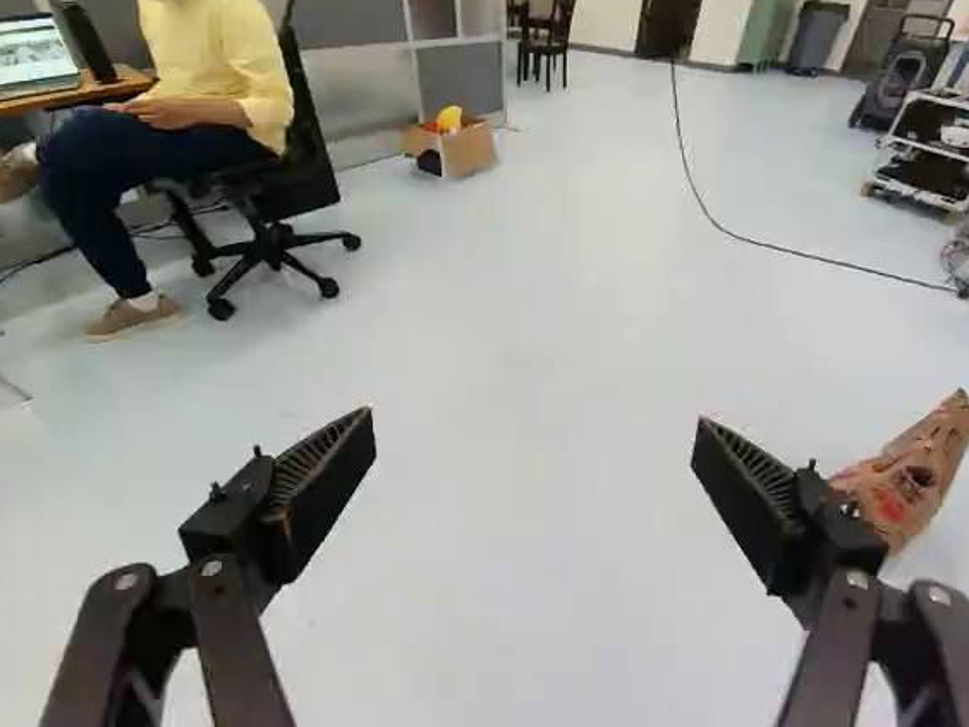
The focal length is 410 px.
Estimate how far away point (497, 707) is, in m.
0.739
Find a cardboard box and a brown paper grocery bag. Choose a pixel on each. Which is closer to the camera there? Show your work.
Cardboard box: at (466, 152), depth ~ 252.8 cm
Brown paper grocery bag: at (897, 490), depth ~ 79.7 cm
Compare the depths: 79.7 < 252.8
Closer to the camera: brown paper grocery bag
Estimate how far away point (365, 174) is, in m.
2.612
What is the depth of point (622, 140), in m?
3.280
